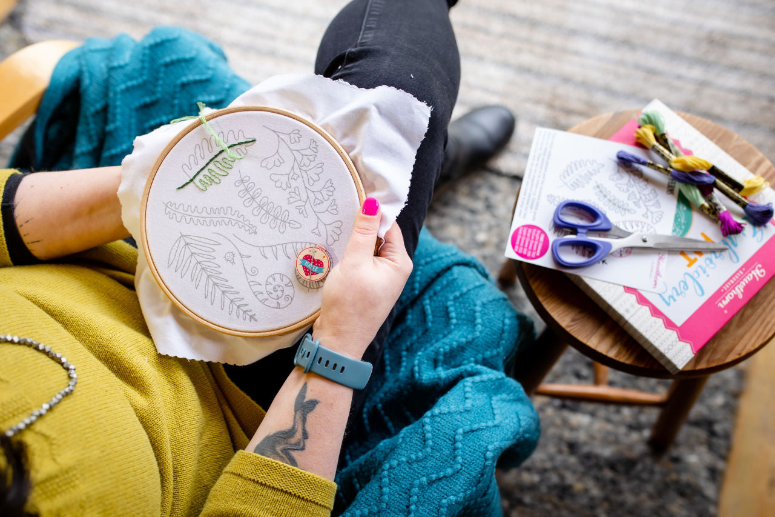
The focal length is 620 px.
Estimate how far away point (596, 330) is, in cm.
58.4
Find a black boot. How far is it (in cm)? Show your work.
Location: (475, 140)
Endpoints: (436, 182), (507, 108)
Size in the image = √((507 - 436)² + (182 - 108)²) = 103 px
Physical size ≈ 15.5 cm
Depth = focal length × physical size / size in the image = 620 × 15.5 / 103 = 93.3 cm
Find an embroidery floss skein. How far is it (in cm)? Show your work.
Location: (706, 179)
Endpoints: (620, 151), (772, 214)
Size in the image = √((772 - 620)² + (214 - 151)²) = 165 px
Physical size ≈ 15.8 cm
Depth = focal length × physical size / size in the image = 620 × 15.8 / 165 = 59.4 cm
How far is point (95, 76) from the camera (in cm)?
64.4
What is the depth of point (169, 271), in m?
0.510
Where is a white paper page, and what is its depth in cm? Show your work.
Location: (598, 190)
Endpoints: (525, 168), (668, 254)
Size in the image = √((668 - 525)² + (254 - 168)²) = 167 px
Physical size ≈ 16.5 cm
Depth = focal length × physical size / size in the image = 620 × 16.5 / 167 = 61.3 cm
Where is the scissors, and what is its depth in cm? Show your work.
Location: (606, 243)
Endpoints: (555, 224), (725, 248)
Size in the image = √((725 - 555)² + (248 - 224)²) = 172 px
Physical size ≈ 16.3 cm
Depth = focal length × physical size / size in the image = 620 × 16.3 / 172 = 58.8 cm
